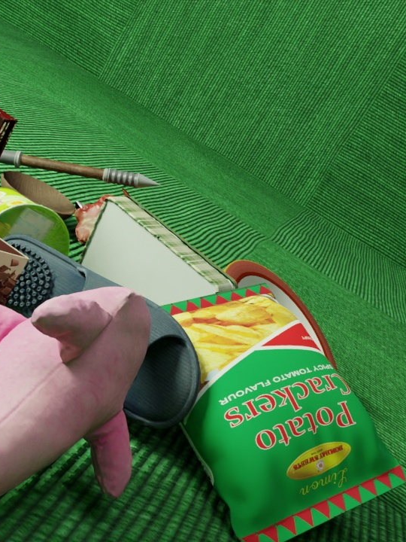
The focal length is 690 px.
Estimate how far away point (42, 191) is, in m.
0.975
